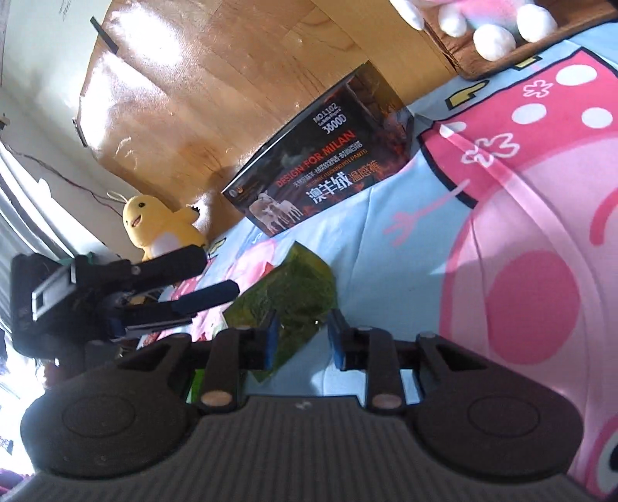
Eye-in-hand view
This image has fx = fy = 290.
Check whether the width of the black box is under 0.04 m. no
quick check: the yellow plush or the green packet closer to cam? the green packet
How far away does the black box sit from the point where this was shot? 0.212 m
